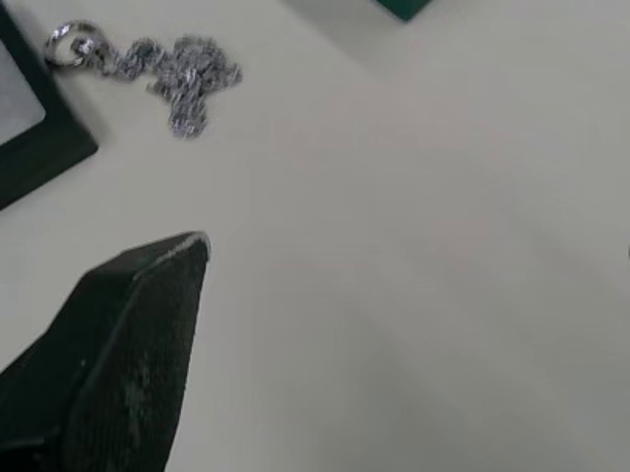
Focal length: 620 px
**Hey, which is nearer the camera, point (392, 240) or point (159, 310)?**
Point (159, 310) is closer to the camera.

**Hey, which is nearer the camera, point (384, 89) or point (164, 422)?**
Point (164, 422) is closer to the camera.

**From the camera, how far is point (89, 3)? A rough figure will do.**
Maybe 212 mm.

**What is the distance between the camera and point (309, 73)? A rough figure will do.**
201 mm or so.

